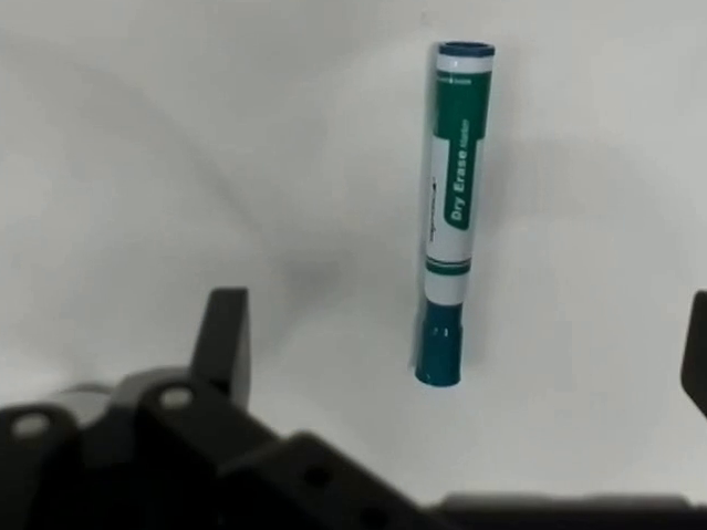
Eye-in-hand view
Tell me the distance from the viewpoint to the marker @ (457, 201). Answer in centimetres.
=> About 28.7 cm
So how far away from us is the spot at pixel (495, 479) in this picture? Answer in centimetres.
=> About 35.3 cm
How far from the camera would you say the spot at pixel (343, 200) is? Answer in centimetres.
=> About 29.8 cm
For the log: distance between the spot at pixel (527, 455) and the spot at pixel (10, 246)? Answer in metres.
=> About 0.224 m
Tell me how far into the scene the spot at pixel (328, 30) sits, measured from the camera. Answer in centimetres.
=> About 27.4 cm
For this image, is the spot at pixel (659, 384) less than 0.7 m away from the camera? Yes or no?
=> Yes
